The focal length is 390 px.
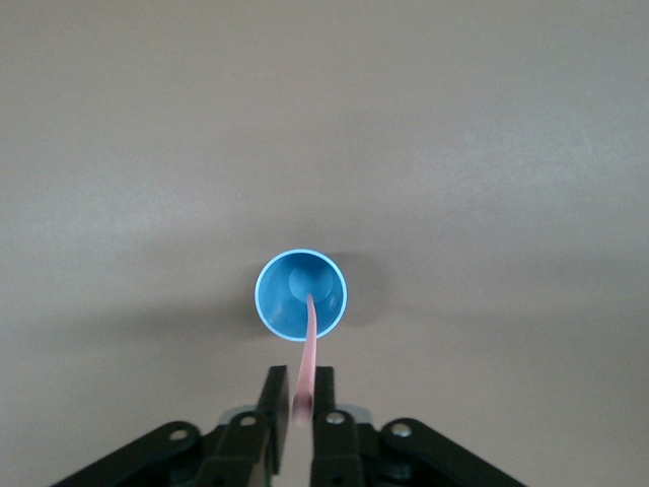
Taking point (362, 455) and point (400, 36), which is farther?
point (400, 36)

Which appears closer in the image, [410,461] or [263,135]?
[410,461]

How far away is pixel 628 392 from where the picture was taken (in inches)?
16.08

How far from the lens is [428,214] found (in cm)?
41.4

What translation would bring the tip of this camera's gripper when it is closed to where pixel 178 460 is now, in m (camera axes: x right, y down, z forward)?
(-0.029, -0.003, -0.060)

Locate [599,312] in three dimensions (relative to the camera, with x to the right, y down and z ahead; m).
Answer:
(0.286, 0.071, 0.408)

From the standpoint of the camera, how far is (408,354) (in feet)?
1.375

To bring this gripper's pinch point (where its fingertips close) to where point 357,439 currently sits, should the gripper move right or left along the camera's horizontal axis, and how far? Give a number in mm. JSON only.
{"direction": "right", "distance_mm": 19}

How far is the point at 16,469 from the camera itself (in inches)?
17.18

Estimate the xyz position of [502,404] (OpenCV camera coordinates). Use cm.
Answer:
(18.7, 17.0, 41.5)

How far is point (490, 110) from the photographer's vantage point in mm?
409

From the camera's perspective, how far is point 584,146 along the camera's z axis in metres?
0.405

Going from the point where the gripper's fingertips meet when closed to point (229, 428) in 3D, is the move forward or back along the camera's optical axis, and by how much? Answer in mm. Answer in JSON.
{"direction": "back", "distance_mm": 50}

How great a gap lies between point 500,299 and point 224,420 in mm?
322

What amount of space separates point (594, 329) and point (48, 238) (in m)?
0.596

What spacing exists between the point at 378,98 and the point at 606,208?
0.867 ft

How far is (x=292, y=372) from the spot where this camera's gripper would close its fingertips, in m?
0.268

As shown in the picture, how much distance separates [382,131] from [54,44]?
1.205 ft

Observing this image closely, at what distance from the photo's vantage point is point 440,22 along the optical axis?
16.10 inches

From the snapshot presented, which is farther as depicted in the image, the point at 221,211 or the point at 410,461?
the point at 221,211

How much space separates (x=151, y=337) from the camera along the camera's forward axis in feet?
1.396

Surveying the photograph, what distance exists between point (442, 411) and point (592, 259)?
0.225 meters

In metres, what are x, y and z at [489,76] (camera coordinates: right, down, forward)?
(0.170, -0.176, 0.408)

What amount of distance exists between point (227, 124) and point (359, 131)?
5.51 inches

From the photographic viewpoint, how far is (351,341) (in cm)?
42.1
